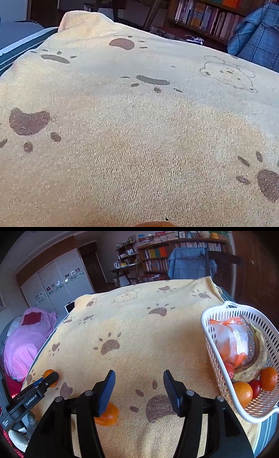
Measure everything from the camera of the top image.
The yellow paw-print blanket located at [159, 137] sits 22.5 cm from the camera.
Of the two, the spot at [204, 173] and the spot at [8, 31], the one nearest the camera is the spot at [204, 173].
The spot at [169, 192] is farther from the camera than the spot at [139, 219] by 2.3 cm.
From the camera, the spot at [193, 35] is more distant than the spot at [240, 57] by 46.0 cm.
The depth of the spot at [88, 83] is 28.3 cm.
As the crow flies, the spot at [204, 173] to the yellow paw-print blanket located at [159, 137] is 5.2 cm.
